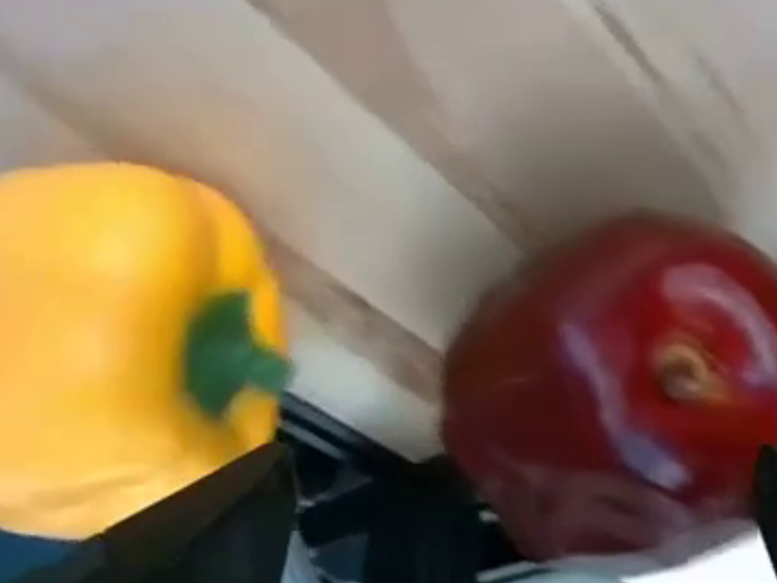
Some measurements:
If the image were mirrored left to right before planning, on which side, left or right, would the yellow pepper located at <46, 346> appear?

right

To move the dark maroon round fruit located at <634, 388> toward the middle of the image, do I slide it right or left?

left

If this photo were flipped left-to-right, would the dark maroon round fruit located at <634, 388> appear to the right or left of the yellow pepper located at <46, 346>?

left

